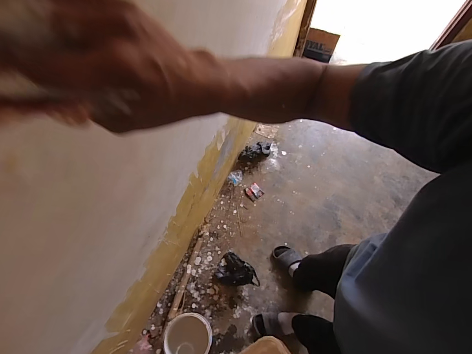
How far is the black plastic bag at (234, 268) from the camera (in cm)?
125.9
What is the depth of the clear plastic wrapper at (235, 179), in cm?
154.1
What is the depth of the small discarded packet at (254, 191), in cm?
151.7
